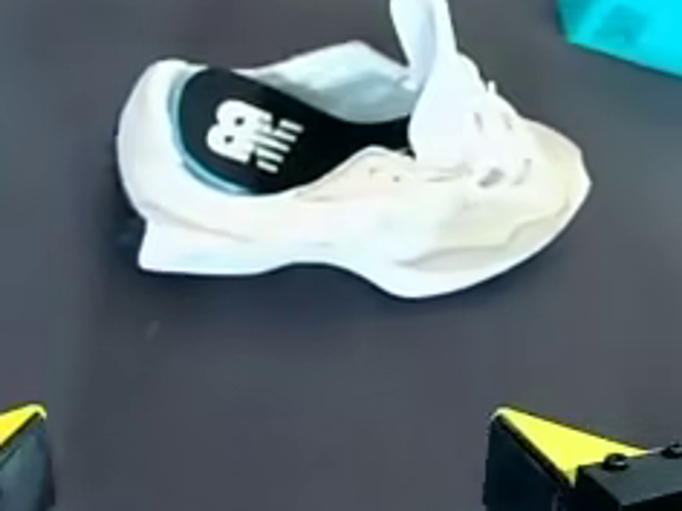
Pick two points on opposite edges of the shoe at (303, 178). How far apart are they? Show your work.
Actual span ≈ 21.5 cm
Endpoints: (146, 226), (517, 113)
Span in the image = √((517 - 146)² + (226 - 113)²) = 388 px
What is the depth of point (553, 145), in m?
0.34
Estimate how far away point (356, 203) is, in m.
0.29
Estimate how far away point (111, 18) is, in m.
0.43
